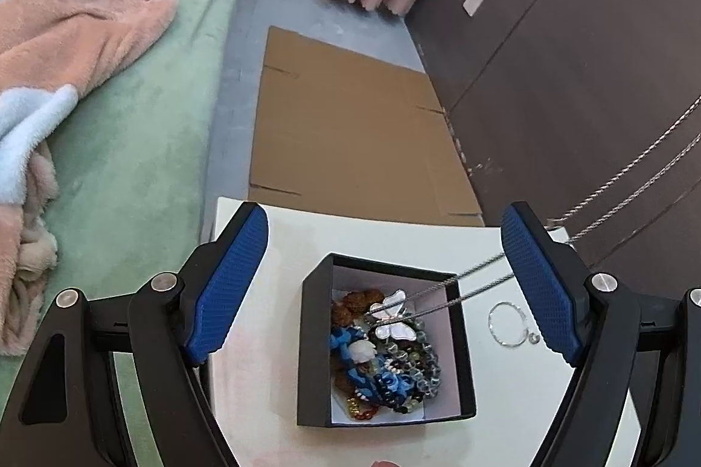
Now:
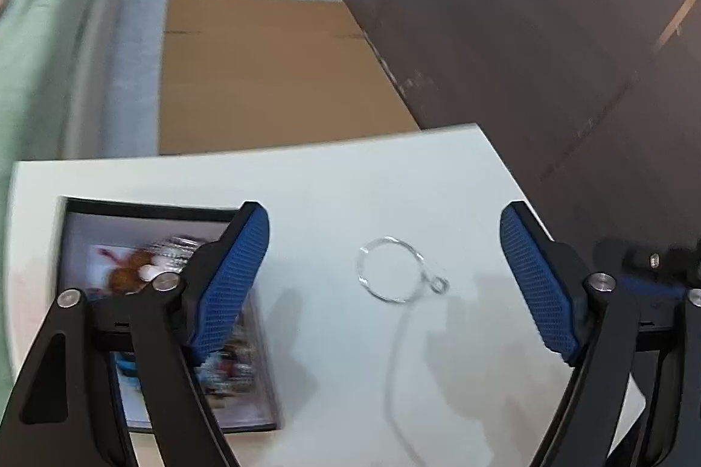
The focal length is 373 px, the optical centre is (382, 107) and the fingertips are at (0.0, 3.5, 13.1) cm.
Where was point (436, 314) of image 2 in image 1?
[533, 358]
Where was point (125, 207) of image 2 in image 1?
[369, 263]
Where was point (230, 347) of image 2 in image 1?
[427, 366]
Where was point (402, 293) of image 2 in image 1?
[514, 341]
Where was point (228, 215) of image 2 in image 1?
[447, 276]
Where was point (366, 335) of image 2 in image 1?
[496, 368]
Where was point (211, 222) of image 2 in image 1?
[431, 281]
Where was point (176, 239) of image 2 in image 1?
[395, 291]
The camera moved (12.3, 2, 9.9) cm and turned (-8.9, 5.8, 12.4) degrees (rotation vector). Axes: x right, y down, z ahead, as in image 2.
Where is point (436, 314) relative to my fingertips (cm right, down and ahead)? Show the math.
Same point in image 1: (533, 358)
Lens distortion: too large to triangulate
Depth ≈ 23.5 cm
Right of the camera ≈ 3.9 cm
Down from the camera ≈ 14.9 cm
From the fingertips = (right, down, depth) − fingertips = (3.9, 14.9, 23.5) − (0.0, 3.5, 13.1) = (3.9, 11.4, 10.4) cm
If I closed now, would that point be between the fingertips? no
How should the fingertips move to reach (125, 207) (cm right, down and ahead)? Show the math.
Same point in image 1: (369, 263)
Lens distortion: too large to triangulate
Depth ≈ 15.4 cm
Right of the camera ≈ -13.3 cm
Down from the camera ≈ 5.2 cm
From the fingertips = (right, down, depth) − fingertips = (-13.3, 5.2, 15.4) − (0.0, 3.5, 13.1) = (-13.3, 1.7, 2.3) cm
If I closed now, would that point be between the fingertips? no
